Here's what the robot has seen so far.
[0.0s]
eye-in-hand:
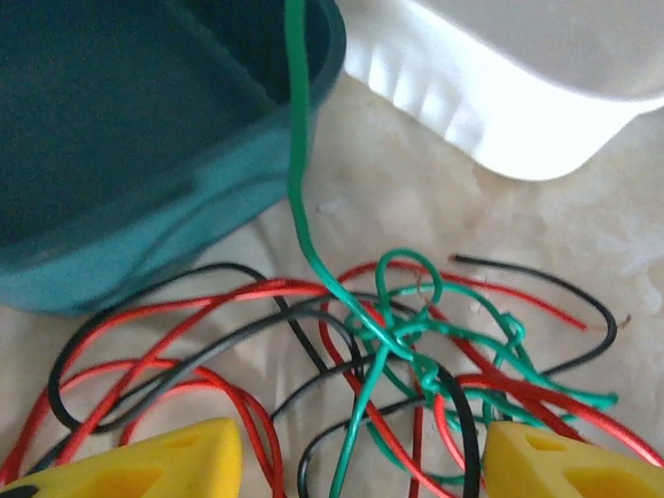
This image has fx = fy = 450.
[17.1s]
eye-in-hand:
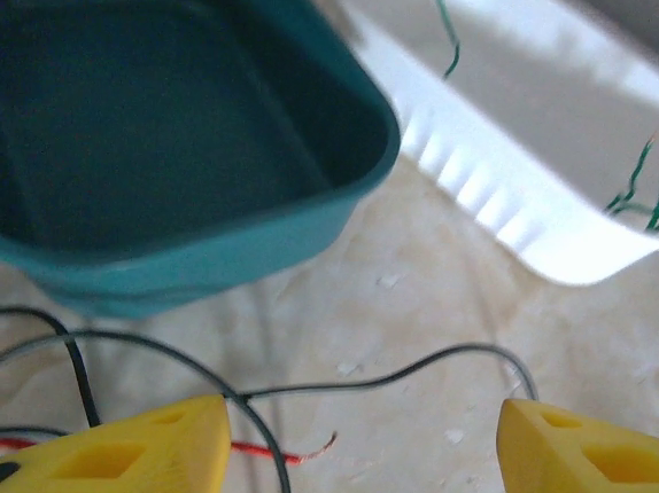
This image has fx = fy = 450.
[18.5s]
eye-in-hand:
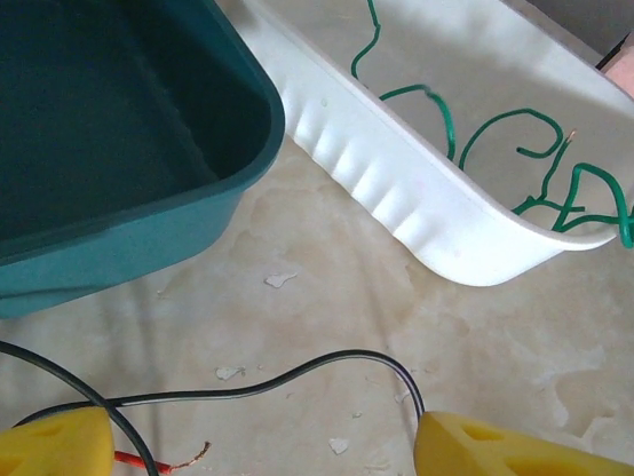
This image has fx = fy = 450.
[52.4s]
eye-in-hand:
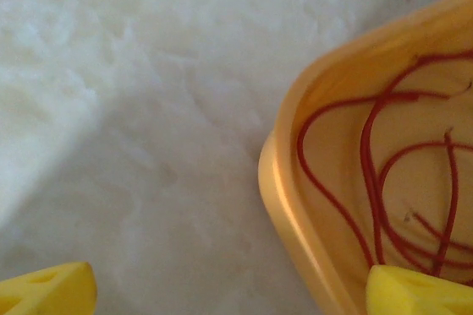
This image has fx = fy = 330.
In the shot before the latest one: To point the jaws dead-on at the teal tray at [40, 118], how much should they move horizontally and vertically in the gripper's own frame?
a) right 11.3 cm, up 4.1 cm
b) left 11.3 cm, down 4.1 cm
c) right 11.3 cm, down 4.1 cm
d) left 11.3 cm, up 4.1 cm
d
